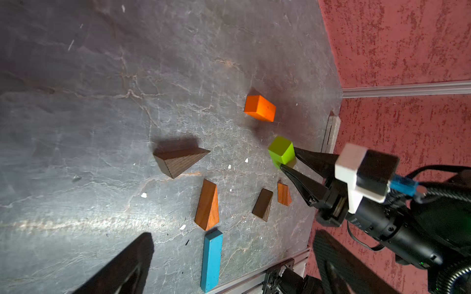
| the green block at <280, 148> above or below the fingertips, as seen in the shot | above |
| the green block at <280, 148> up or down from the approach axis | down |
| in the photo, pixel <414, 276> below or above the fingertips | below |
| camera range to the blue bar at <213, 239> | 27.3cm |
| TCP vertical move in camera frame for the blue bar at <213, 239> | down |
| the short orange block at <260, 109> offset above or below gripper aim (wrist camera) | up by 1.0cm |
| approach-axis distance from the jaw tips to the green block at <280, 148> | 17.1cm |
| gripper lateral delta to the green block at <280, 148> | right by 7.4cm |
